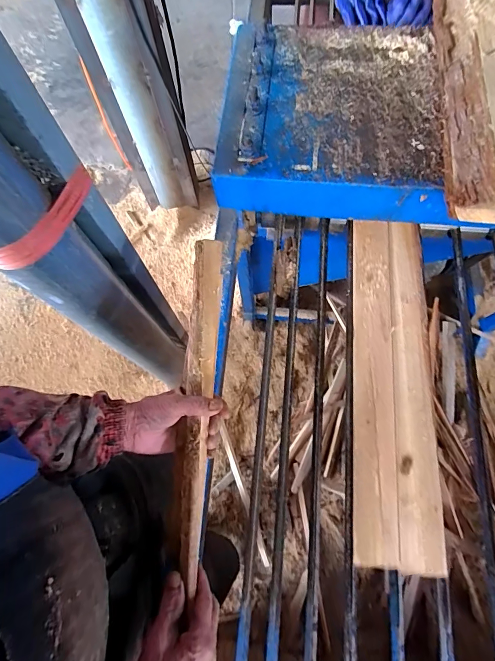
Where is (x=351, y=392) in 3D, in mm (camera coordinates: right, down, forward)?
(146, 85, 513)

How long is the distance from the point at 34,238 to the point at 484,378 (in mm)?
1514

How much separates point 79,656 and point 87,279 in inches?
16.14

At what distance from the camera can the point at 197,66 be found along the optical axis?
1.902 m

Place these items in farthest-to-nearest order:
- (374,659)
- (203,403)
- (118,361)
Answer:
(118,361) > (374,659) > (203,403)

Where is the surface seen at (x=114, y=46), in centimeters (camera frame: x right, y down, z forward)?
(-35.3, -75.4, 88.5)

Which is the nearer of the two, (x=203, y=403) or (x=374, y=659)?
(x=203, y=403)

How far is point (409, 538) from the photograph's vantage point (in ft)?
1.490

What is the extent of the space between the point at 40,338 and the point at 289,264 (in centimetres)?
133.2

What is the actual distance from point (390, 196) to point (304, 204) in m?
0.118

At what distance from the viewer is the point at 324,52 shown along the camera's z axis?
0.527m

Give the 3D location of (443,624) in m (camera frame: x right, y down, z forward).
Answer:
(0.226, 0.336, 0.442)

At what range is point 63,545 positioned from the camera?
0.322 metres

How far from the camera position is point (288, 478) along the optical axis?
1.268 m

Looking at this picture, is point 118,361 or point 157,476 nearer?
point 157,476

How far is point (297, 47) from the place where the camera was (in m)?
0.533

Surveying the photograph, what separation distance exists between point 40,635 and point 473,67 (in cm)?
72.2

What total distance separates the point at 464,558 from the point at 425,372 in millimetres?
1071

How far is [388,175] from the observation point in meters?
0.462

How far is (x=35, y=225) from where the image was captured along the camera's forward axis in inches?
15.27

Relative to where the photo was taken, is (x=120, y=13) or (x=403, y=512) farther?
(x=120, y=13)

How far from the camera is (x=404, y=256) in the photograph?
561 millimetres

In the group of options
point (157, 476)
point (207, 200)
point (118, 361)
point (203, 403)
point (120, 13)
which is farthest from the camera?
point (207, 200)
